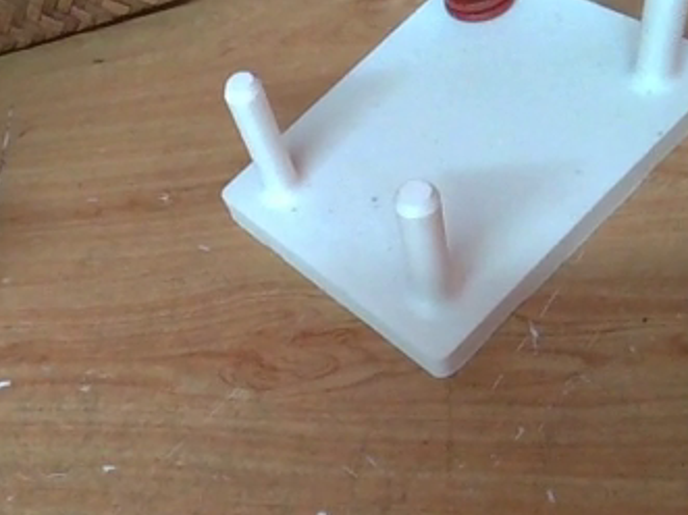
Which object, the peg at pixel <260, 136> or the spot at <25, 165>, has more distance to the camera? the spot at <25, 165>
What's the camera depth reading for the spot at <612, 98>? 323 millimetres
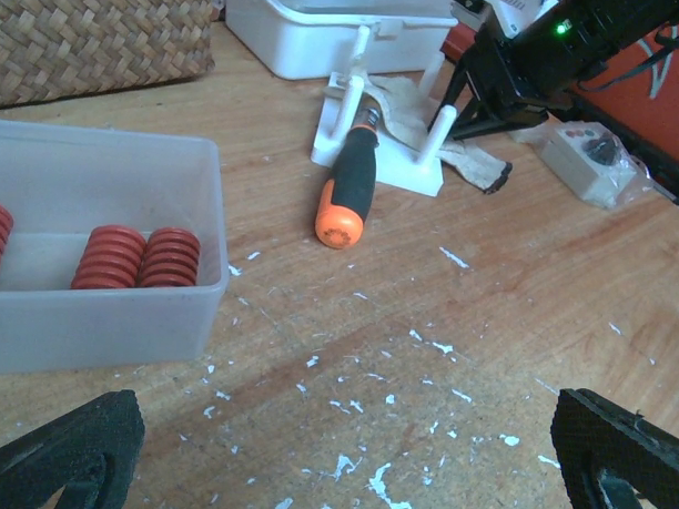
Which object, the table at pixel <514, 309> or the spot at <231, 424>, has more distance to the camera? the table at pixel <514, 309>
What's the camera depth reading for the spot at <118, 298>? 168 millimetres
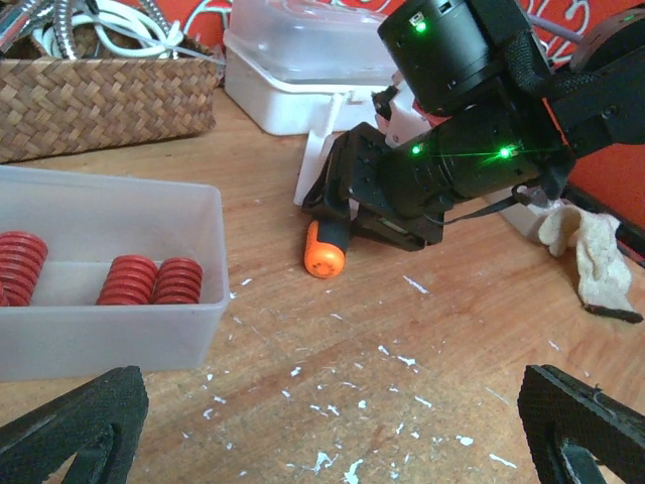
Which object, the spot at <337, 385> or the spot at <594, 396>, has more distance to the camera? the spot at <337, 385>
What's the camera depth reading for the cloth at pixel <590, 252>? 439 millimetres
